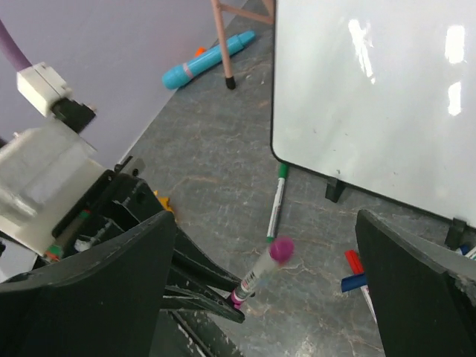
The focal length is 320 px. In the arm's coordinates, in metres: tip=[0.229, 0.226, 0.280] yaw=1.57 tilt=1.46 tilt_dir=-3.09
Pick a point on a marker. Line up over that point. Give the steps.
Marker: at (276, 256)
Going straight down, the gripper lands at: (376, 311)
Gap right in the picture ~ 0.003 m
Gap up in the picture ~ -0.019 m (measured parallel to the ground, though from here the point appears above the landing spot)
Picture right, in the arm's axes = (cos(yaw), sin(yaw)) = (cos(1.57), sin(1.57)) = (0.001, 1.000)
Picture up, in the arm's axes = (-sin(yaw), cos(yaw)) = (-1.000, 0.001)
Move = gap right * picture right + gap up * picture up = 0.003 * (0.001, 1.000) + (-0.019) * (-1.000, 0.001) = (0.019, 0.003) m
Goal = tip + move = (0.229, 0.226) + (0.019, 0.003) = (0.248, 0.229) m
Distance to move = sqrt(0.019**2 + 0.003**2) = 0.019 m
Lined up before moving (within 0.02 m)? 0.019 < 0.02, so yes
